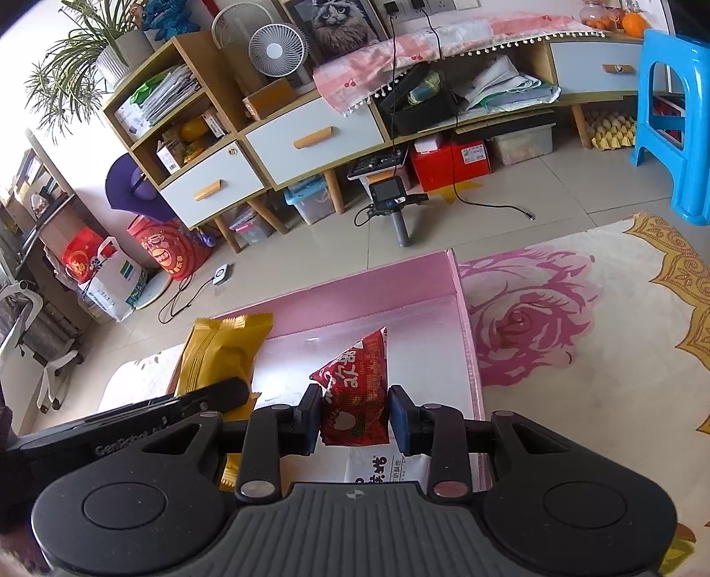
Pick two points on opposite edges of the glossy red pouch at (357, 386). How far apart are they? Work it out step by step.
Physical span ≈ 2.5 cm
Edges: (323, 388), (387, 386)
Span in pixels = sqrt((387 - 323)^2 + (388 - 386)^2) = 64 px
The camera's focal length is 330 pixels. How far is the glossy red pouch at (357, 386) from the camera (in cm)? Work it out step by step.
Distance = focal length * physical span / span in pixels = 330 * 2.5 / 64 = 12.9 cm
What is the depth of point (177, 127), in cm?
91.6
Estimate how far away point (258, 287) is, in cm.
101.1
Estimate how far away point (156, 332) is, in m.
1.160
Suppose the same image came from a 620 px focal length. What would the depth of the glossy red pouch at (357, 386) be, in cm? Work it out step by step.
Distance = focal length * physical span / span in pixels = 620 * 2.5 / 64 = 24.2 cm
